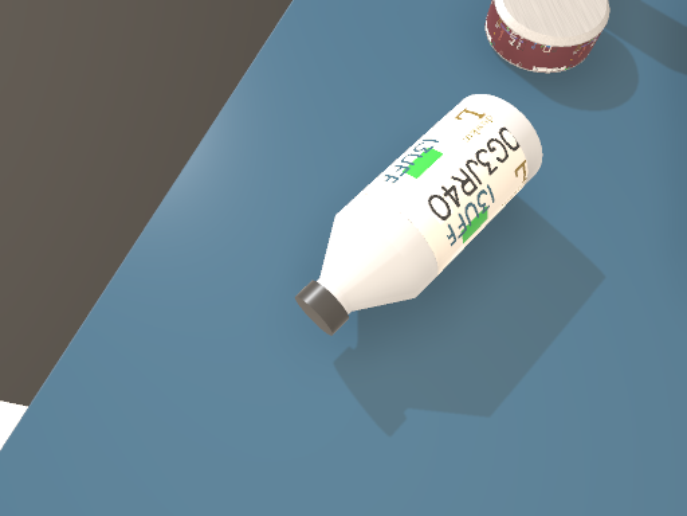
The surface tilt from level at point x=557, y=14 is 0 degrees.
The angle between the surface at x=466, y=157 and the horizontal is 6 degrees.
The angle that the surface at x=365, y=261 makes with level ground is 33 degrees.
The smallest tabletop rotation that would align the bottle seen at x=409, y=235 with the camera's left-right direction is 46 degrees.
